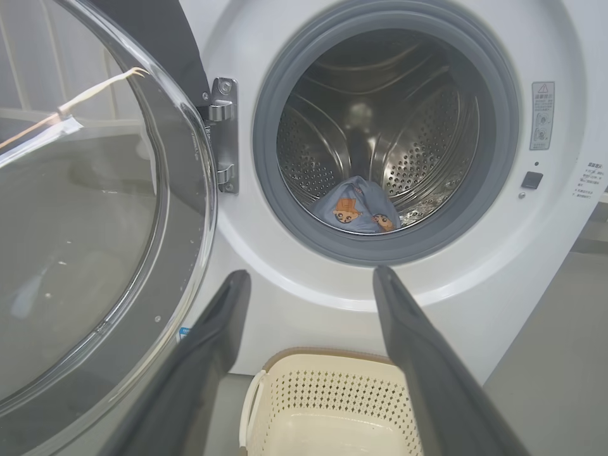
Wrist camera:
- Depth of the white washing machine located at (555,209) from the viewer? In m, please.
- Close to 0.365 m.
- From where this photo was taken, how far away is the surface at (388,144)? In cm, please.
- Roughly 68.2 cm from the viewpoint.
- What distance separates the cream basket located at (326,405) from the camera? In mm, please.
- The camera is 524 mm from the cream basket located at (326,405).
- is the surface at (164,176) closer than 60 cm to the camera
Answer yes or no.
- Yes.
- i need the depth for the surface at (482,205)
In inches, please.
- 15.3 in, roughly.
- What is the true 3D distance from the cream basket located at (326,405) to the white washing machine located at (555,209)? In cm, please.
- 45.5 cm
